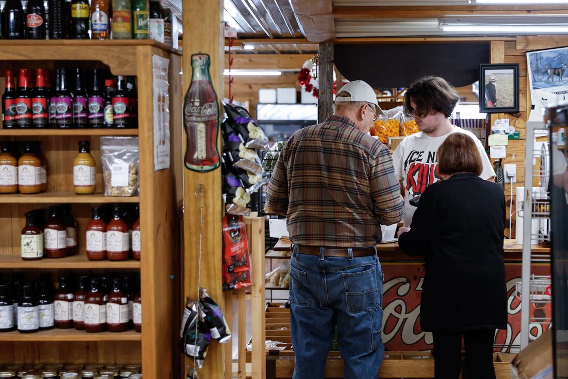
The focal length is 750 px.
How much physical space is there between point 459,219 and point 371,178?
1.53ft

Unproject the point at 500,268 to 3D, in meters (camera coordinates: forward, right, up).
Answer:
(3.58, 1.05, -0.38)

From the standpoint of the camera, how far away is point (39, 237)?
3108 mm

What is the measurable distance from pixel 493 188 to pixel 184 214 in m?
1.48

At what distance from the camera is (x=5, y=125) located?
3125 millimetres

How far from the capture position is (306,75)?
284 inches

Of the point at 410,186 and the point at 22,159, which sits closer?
the point at 22,159

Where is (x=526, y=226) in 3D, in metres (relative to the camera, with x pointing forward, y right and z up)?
(3.12, 1.03, -0.16)

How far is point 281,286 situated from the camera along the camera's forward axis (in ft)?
14.8

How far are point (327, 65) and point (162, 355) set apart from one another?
15.1 ft

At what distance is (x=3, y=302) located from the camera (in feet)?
10.3

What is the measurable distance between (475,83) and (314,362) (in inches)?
187

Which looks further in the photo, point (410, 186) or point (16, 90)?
point (410, 186)

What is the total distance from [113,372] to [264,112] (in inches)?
413

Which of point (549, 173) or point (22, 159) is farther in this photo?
point (22, 159)

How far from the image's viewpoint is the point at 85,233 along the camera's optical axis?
10.8 ft

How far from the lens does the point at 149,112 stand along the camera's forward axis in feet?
9.62

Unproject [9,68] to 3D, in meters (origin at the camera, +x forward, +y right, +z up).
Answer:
(3.33, -1.18, 0.53)

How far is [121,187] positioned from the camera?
3.04 m

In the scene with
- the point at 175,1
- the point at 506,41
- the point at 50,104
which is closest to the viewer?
the point at 50,104

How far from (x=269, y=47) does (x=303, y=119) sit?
4.13m

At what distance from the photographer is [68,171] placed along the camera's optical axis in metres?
3.32

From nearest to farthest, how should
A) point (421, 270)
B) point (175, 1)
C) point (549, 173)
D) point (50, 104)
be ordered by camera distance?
point (549, 173) → point (50, 104) → point (421, 270) → point (175, 1)
